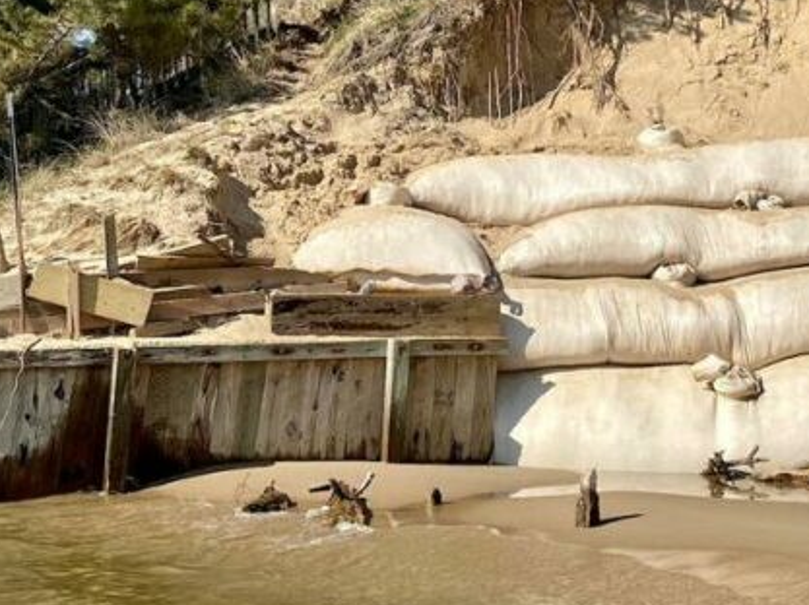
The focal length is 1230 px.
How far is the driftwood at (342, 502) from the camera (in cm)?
628.5
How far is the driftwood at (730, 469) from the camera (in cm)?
752.1
